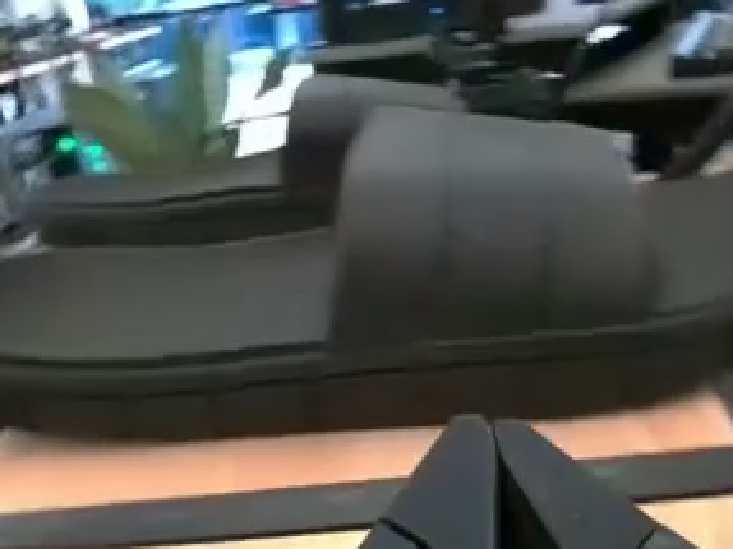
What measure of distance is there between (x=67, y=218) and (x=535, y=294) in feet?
0.71

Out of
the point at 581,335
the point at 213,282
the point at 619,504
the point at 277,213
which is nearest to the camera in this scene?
the point at 619,504

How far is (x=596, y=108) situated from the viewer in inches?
43.32

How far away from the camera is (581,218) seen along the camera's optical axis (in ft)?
0.66

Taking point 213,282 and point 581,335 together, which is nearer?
point 581,335

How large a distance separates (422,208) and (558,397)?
57mm

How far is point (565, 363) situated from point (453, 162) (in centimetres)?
6.0

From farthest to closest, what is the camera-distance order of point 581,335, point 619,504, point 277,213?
1. point 277,213
2. point 581,335
3. point 619,504

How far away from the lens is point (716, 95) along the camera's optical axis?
990 mm

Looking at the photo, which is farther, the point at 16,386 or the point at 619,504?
the point at 16,386

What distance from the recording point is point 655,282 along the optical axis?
0.664 feet

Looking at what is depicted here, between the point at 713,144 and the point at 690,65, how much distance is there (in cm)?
34.6

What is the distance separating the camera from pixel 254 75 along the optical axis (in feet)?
2.09

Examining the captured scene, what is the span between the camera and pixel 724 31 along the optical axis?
1135 millimetres

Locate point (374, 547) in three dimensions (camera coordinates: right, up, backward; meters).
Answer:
(0.001, -0.023, -0.070)

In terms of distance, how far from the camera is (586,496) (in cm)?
8.0

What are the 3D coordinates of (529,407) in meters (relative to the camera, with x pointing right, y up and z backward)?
(0.040, -0.032, -0.198)

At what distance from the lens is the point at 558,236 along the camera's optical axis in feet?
0.66

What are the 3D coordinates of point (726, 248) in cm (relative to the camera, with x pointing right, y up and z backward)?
(10.1, 0.7, -22.6)

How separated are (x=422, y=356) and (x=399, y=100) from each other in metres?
0.20

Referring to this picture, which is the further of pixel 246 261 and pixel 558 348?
pixel 246 261

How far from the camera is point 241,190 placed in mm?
342

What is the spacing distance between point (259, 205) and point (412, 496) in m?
0.26
